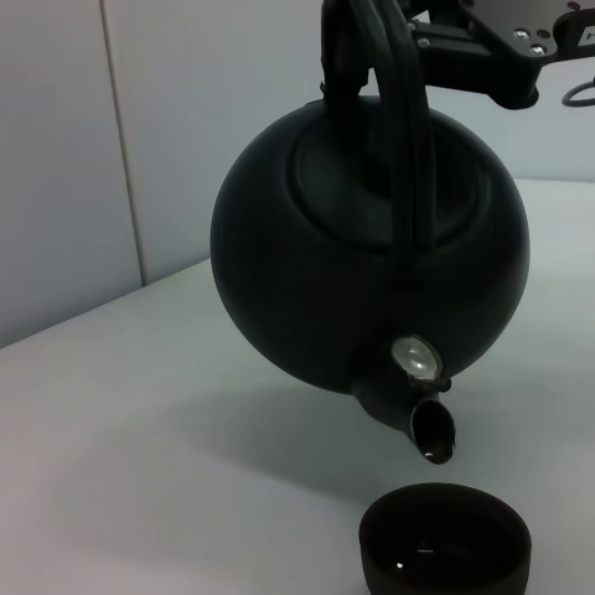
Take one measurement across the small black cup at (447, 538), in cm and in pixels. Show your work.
Actual span ≈ 4.9 cm
Edges: (360, 538), (529, 538)
Span in pixels = 529 − 360 = 169 px
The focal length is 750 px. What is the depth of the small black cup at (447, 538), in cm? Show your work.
Distance = focal length × actual span ÷ span in pixels = 750 × 4.9 ÷ 169 = 21.7 cm
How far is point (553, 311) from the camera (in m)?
0.452
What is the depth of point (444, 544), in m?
0.240
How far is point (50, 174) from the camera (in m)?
0.481
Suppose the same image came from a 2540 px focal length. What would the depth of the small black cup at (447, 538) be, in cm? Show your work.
Distance = focal length × actual span ÷ span in pixels = 2540 × 4.9 ÷ 169 = 73.6 cm
